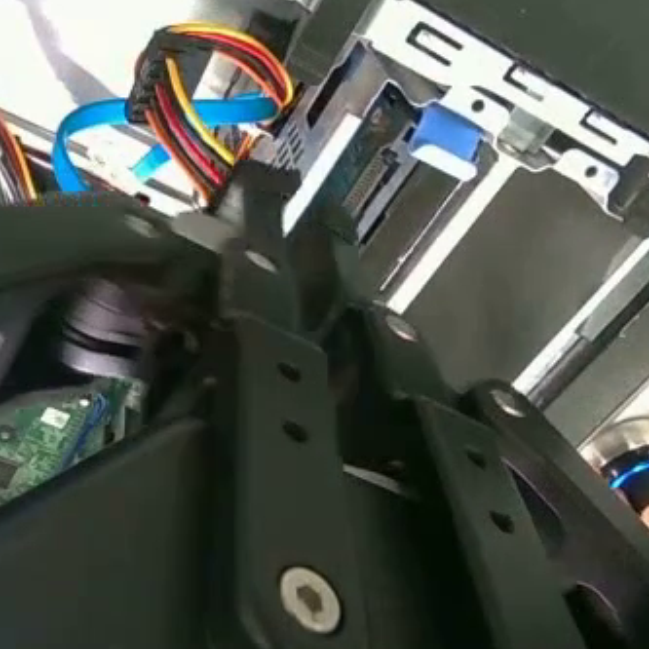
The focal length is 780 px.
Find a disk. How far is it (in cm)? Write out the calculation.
Pixel: (435, 135)
Edge pixels: (416, 125), (477, 156)
Span in pixels = √((477 - 416)² + (156 - 125)²) = 68 px
True span ≈ 1.7 cm
Distance = focal length · true span / span in pixels = 780 · 1.7 / 68 = 19.5 cm
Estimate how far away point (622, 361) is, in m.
0.203
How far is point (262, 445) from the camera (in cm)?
7.7
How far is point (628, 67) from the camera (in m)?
0.162
